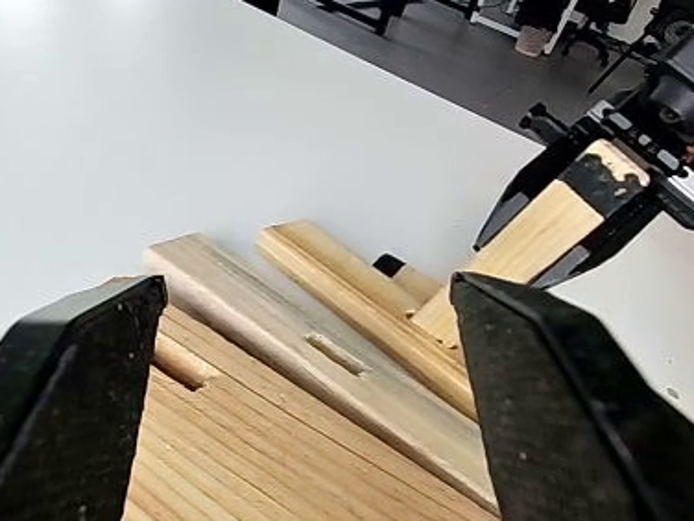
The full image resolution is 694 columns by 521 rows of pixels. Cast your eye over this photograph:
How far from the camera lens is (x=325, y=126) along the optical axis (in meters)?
0.50

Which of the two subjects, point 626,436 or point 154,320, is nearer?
point 626,436

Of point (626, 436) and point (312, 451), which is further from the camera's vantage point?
point (312, 451)

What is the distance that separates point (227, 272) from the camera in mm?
258

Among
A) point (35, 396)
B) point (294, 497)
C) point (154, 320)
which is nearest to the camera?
point (35, 396)

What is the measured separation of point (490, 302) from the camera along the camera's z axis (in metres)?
0.09

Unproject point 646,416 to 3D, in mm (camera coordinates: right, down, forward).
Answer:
(31, 16, 62)

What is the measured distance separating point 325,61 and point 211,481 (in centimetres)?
54.3

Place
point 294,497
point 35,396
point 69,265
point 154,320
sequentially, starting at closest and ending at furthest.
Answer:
1. point 35,396
2. point 154,320
3. point 294,497
4. point 69,265

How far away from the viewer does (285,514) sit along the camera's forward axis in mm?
187

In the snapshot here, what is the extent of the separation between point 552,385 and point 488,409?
22 mm

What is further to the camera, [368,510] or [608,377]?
[368,510]

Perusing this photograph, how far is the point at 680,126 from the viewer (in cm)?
25.3

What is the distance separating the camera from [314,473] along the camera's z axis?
0.20 meters

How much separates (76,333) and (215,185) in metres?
0.32

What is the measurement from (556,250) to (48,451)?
0.752 feet

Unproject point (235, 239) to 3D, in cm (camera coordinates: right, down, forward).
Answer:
(-6.8, -1.3, 33.4)

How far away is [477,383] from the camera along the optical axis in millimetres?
93

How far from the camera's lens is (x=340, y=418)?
0.23 m

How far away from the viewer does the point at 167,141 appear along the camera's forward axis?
1.298 feet

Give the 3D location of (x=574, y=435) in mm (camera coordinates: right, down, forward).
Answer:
(24, 19, 64)

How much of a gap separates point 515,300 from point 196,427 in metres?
0.15

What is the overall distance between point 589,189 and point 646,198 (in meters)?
0.04
